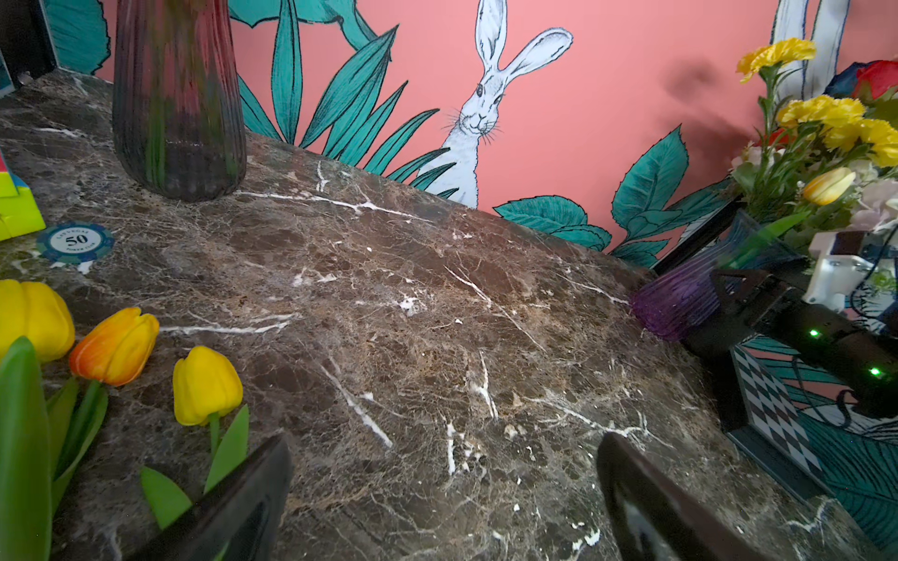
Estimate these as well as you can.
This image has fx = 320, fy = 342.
**Report fingertip-to-poker chip range. Answer in millimetres.**
327 mm

